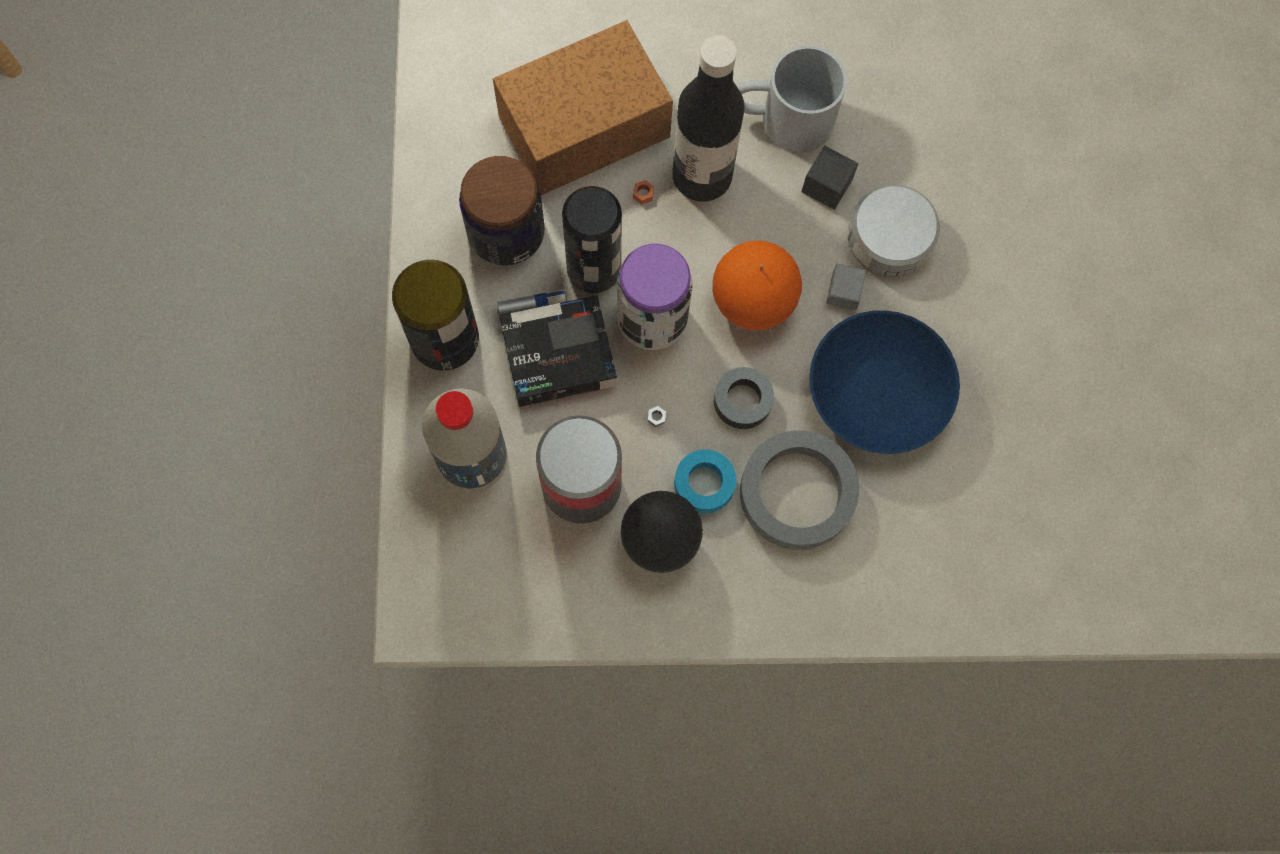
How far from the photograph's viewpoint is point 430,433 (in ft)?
3.954

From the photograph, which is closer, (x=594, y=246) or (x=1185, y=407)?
(x=594, y=246)

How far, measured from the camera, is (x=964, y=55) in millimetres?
1453

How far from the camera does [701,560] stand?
4.281ft

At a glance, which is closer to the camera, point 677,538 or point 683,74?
point 677,538

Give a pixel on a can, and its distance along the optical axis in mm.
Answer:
(580, 468), 1213 mm

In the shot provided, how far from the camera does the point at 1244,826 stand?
75.28 inches

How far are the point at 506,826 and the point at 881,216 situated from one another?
3.270ft

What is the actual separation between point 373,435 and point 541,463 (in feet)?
2.886

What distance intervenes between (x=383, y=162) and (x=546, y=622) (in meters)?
1.091

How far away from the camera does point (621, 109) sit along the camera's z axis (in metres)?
1.345

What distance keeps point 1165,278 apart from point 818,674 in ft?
2.610

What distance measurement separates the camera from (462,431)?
46.76 inches

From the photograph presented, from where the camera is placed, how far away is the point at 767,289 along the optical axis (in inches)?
51.14

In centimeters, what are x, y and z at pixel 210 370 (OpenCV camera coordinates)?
(-62.4, -8.2, 206.4)

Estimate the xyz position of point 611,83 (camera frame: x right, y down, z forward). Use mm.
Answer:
(-27, -327, 1353)

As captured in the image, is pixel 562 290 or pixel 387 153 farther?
pixel 387 153

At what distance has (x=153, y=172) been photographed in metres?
2.148
